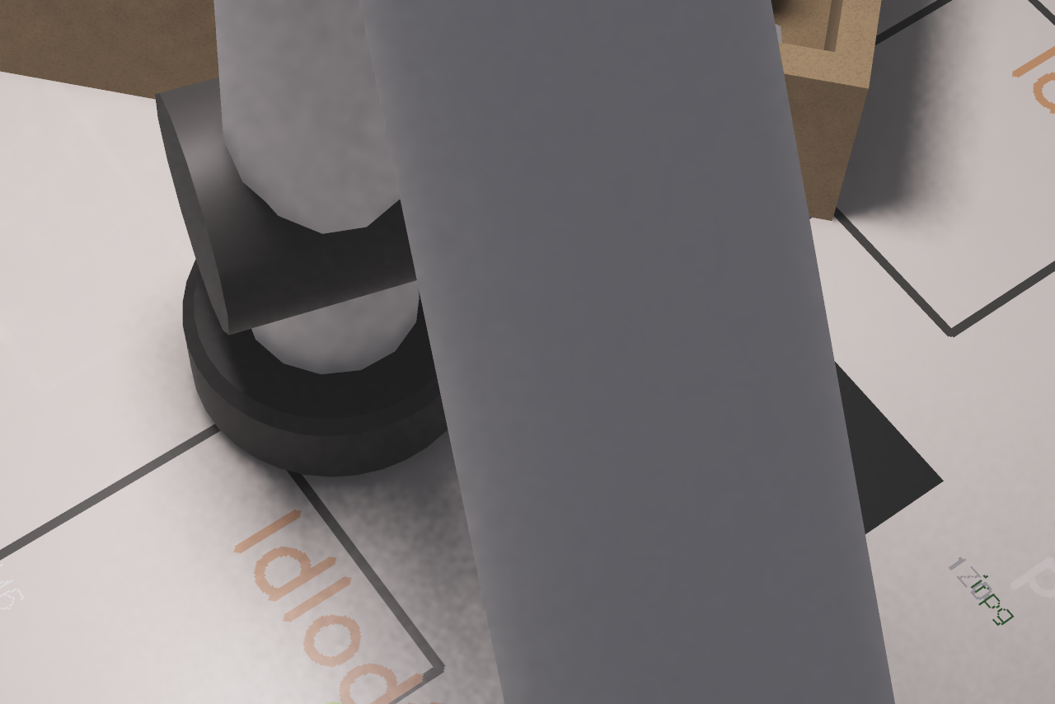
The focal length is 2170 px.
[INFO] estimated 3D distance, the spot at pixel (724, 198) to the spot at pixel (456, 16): 4 cm
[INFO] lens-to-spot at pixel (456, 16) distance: 28 cm
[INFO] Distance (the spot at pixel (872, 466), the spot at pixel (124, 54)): 29 cm
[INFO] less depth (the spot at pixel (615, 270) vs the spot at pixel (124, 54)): the spot at pixel (615, 270)
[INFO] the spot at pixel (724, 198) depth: 28 cm
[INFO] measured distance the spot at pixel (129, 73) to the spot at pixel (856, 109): 25 cm
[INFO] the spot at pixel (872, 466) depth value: 71 cm
